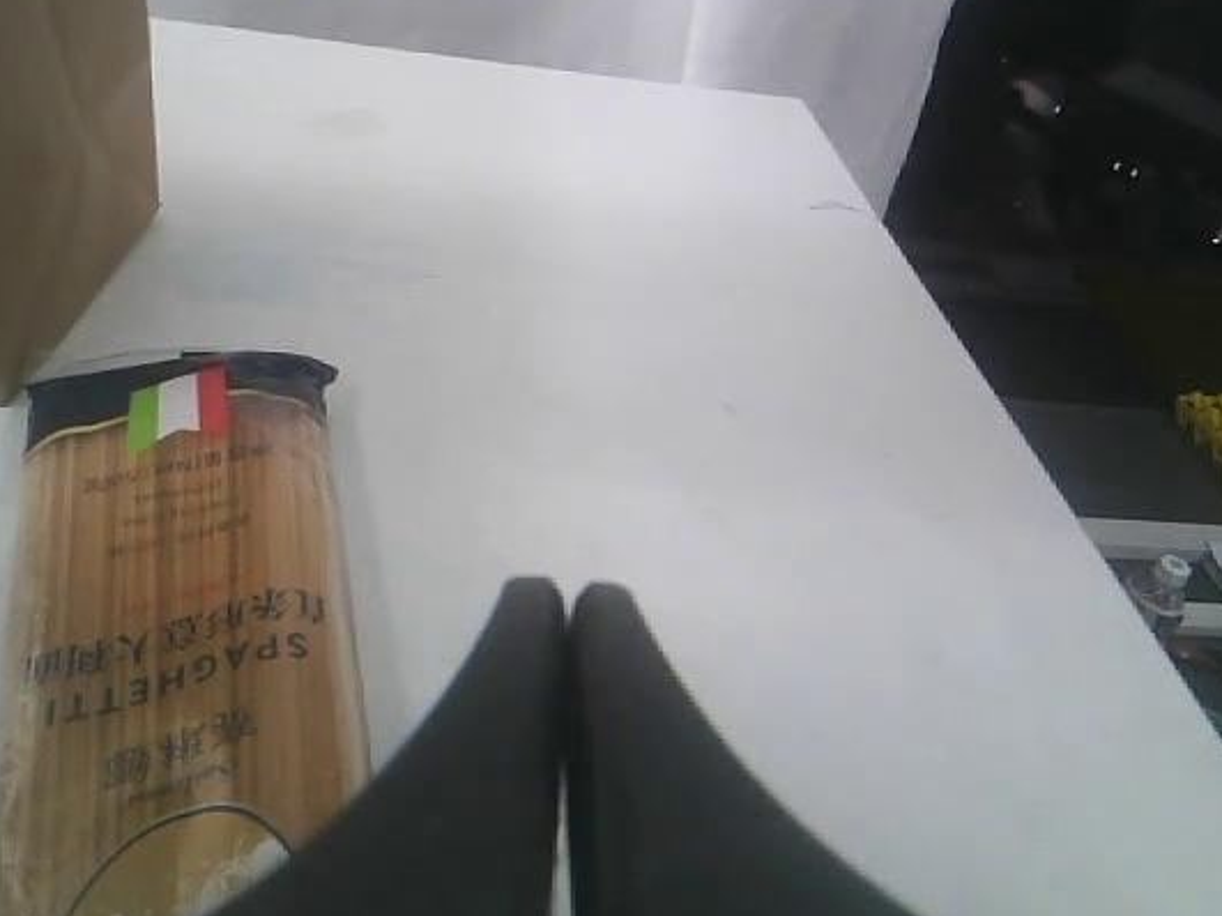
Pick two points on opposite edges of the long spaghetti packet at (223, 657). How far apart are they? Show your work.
Real span: about 8.8 cm
Edge pixels: (5, 657), (355, 657)
Span in the image = 355 - 5 = 350 px
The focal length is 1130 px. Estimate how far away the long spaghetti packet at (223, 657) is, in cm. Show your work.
Depth = focal length * real span / span in the image = 1130 * 8.8 / 350 = 28.4 cm
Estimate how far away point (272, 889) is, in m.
0.064
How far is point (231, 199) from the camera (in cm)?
54.4
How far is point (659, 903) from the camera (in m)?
0.064
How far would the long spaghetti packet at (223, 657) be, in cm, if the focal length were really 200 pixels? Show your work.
Depth = focal length * real span / span in the image = 200 * 8.8 / 350 = 5.0 cm
